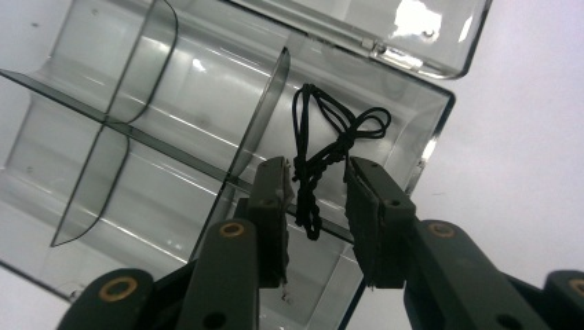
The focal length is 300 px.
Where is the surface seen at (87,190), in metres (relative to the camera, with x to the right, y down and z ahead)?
(-0.103, 0.013, 0.150)

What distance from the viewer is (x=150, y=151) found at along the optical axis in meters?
0.148

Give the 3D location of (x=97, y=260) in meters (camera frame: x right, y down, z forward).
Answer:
(-0.101, 0.050, 0.154)

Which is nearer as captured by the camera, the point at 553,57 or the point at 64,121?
the point at 553,57

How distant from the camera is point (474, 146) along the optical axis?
13.6 cm

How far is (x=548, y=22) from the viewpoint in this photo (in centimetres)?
13.2

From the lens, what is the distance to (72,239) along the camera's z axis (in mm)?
155

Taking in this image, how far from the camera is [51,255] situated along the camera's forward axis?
15.7 cm

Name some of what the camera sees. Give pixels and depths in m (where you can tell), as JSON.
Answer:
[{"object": "hinged lid", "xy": [384, 26], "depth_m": 0.137}, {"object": "black cord", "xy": [324, 156]}]

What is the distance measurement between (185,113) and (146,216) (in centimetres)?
5.6

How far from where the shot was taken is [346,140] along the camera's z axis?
0.415ft

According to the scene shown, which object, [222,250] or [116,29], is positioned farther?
[116,29]

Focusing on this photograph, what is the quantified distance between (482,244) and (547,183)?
0.128 feet

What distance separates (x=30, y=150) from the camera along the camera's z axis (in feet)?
0.510

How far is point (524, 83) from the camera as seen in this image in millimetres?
133

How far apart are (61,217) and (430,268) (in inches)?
6.97

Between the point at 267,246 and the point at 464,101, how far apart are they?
0.378 ft

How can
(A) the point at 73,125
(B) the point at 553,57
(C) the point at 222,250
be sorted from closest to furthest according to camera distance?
(C) the point at 222,250
(B) the point at 553,57
(A) the point at 73,125
